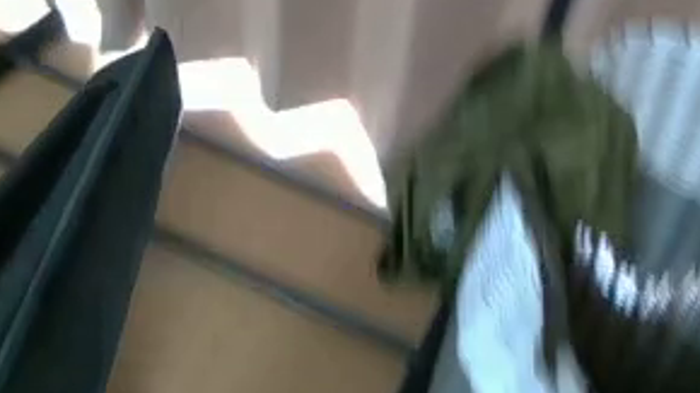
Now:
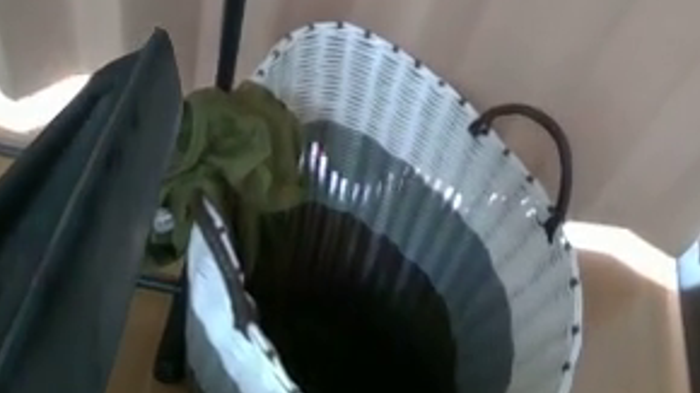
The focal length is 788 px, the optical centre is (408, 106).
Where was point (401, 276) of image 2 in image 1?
out of view
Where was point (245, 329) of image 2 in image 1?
[553, 371]
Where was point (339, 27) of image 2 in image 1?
[682, 43]
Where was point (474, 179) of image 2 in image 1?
out of view
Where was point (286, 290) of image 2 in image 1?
out of view
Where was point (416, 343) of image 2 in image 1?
out of view
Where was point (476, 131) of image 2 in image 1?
out of view
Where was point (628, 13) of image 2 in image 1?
out of view
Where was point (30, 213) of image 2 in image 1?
on the gripper
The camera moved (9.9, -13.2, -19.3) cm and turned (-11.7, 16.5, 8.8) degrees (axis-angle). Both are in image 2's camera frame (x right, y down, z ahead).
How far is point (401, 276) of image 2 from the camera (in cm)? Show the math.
Same point in image 1: out of view, so can't triangulate
Estimated depth: about 106.8 cm
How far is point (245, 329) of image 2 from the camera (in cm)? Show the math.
Same point in image 1: (553, 371)
Lens distortion: small
Corrected for the turn = (553, 371) rotated by (11.7, -16.5, -8.8) degrees = (348, 191)
Parallax in y = 191 - 329 = -138 px
Pixels from centre = 191 - 106 = 85 px
Depth = (focal length * move down - pixels from centre * move ahead) / parallax = (788 * (-13.2) - 85 * (-19.3)) / (-138) = (-10401.6 - (-1640.5)) / (-138) = -8761.1 / (-138) = 63.5 cm
